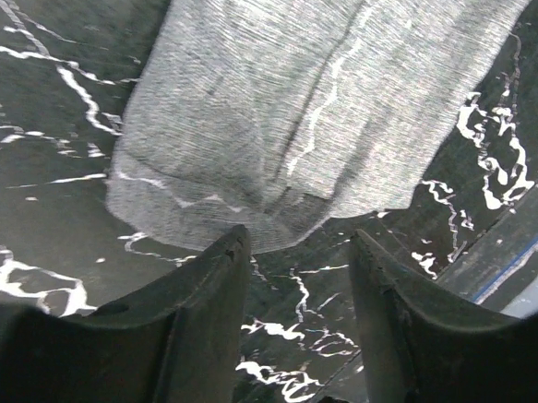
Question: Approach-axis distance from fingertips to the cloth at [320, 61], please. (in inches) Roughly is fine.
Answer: 2 in

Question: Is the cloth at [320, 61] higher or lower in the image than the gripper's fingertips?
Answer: Higher

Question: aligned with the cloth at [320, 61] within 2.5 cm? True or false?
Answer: False

